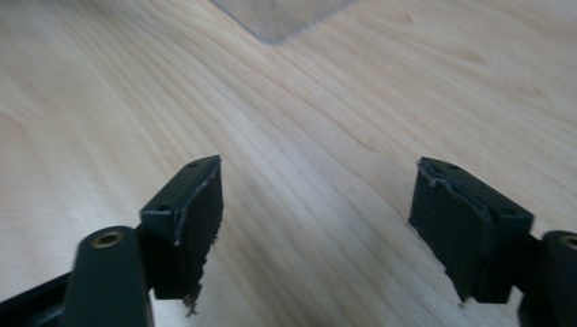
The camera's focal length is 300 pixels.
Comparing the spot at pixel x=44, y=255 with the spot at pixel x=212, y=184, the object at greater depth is the spot at pixel x=44, y=255.
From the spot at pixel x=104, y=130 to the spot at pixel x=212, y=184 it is 9 cm.
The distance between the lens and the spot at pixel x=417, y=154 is 14 cm.
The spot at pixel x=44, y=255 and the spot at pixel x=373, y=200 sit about 13 cm from each other.
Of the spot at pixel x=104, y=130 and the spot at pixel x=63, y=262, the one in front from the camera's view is the spot at pixel x=63, y=262.
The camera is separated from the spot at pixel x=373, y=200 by 13 cm.
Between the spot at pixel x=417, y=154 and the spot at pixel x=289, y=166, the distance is 6 cm.
